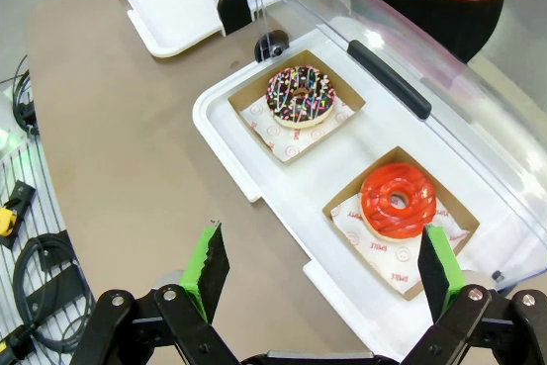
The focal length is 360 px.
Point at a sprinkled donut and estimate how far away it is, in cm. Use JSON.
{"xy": [300, 93], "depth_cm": 47.7}
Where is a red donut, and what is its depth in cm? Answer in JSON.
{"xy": [404, 181], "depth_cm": 40.8}
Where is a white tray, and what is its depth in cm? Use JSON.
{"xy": [172, 14], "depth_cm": 61.8}
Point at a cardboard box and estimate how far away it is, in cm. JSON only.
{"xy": [465, 219], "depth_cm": 40.0}
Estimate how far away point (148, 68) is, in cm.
55.7
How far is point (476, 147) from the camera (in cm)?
27.0
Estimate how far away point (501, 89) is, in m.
1.649
